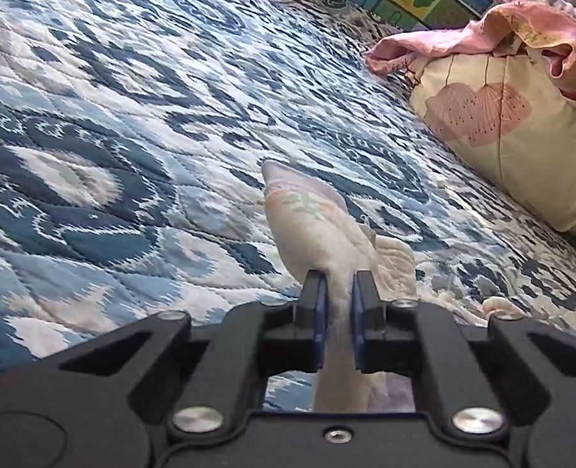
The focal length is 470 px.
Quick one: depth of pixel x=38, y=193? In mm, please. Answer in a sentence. Pixel x=38, y=193 is at a depth of 241 millimetres.
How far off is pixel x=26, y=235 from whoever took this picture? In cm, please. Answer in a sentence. The distance between the lens and pixel x=26, y=235 is 21.6 centimetres.
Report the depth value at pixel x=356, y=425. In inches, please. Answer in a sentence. Seen from the camera, pixel x=356, y=425 lies at a depth of 2.5 inches.
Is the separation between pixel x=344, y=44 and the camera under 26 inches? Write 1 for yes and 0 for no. 0
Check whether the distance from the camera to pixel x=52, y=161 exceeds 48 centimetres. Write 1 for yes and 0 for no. 0
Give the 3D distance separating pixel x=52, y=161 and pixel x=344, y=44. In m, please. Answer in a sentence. Measured in 3D, the distance from pixel x=52, y=161 to pixel x=344, y=44 is 1.062 metres.
